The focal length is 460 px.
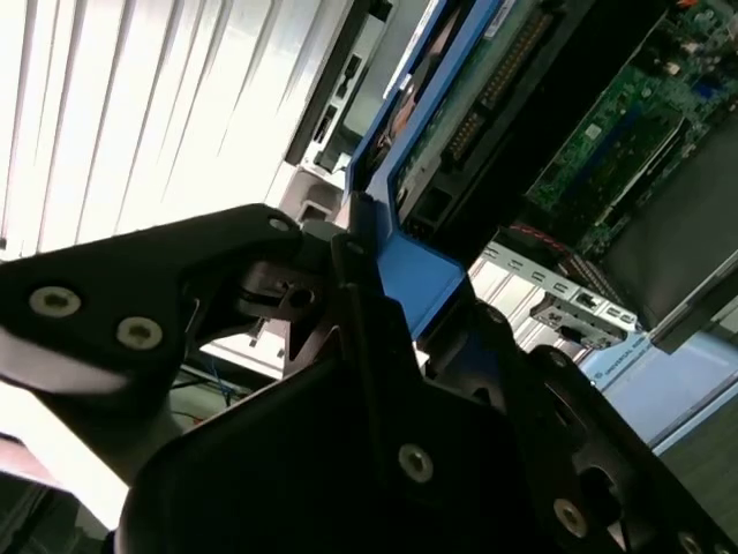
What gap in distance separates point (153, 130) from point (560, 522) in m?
0.510

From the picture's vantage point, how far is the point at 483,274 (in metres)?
0.550

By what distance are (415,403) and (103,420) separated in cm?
4.8

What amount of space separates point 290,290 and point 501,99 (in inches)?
2.95

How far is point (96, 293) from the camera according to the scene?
0.071 m

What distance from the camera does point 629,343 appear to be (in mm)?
547

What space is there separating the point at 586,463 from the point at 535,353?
2.9cm

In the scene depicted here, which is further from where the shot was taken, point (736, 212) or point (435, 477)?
point (736, 212)

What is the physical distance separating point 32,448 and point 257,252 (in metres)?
0.052

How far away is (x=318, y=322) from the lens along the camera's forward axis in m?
0.111

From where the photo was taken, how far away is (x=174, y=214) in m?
0.518

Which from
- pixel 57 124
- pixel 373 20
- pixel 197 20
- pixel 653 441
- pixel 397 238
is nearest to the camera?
pixel 397 238

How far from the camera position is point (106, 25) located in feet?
1.386

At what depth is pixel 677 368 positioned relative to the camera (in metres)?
0.578

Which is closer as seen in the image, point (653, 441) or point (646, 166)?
point (646, 166)

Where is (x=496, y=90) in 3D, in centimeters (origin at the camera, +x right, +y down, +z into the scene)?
(3.4, -4.9, 12.2)

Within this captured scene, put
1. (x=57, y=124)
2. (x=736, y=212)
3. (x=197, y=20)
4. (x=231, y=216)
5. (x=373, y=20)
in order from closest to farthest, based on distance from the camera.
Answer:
(x=231, y=216) → (x=373, y=20) → (x=736, y=212) → (x=197, y=20) → (x=57, y=124)

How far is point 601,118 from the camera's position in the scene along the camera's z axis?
438mm

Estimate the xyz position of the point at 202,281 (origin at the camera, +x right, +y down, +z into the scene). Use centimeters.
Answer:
(-3.2, 0.1, 8.9)

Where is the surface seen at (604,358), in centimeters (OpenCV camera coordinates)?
(29.2, 10.3, 56.0)

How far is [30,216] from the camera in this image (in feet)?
1.712

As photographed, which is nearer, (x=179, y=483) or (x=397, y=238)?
(x=179, y=483)

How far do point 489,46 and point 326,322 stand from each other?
0.091 m
